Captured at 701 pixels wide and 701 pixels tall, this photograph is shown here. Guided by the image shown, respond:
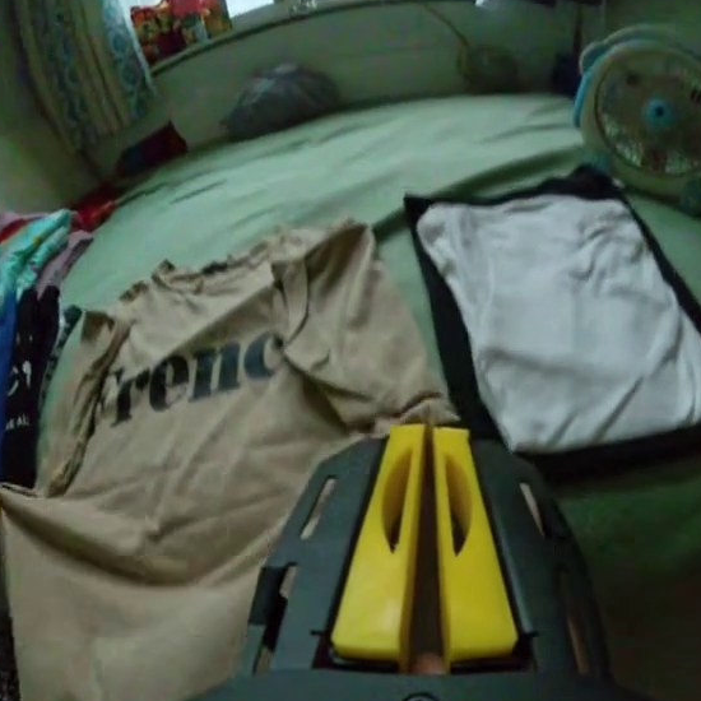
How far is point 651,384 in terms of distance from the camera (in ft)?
0.722

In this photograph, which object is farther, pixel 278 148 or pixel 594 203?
pixel 278 148

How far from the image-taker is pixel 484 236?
374 mm

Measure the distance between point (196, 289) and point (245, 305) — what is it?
0.135 meters

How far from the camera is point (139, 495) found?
0.316 metres

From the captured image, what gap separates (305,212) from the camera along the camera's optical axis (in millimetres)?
595

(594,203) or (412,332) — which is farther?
(594,203)

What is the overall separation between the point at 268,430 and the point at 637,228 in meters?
0.475

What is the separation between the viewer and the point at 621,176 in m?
0.490

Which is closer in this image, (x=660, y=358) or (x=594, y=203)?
(x=660, y=358)

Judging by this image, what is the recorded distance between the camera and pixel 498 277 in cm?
32.8

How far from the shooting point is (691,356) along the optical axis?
0.779 ft

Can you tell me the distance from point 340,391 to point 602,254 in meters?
0.315

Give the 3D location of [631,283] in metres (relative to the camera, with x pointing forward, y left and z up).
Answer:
(0.295, -0.281, 0.087)

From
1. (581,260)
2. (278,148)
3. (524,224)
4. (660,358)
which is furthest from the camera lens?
(278,148)

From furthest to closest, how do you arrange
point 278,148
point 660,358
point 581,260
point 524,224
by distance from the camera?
1. point 278,148
2. point 524,224
3. point 581,260
4. point 660,358

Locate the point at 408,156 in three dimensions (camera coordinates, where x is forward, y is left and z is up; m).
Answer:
(0.704, -0.100, 0.410)

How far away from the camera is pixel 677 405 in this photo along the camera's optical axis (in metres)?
0.205

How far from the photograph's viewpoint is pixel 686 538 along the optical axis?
0.564ft

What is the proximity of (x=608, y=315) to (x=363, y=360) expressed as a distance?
0.772ft

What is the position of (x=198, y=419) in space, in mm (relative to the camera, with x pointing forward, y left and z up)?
(358, 161, -64)

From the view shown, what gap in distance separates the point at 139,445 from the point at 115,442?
0.050 m

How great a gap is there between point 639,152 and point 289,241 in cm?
59.9
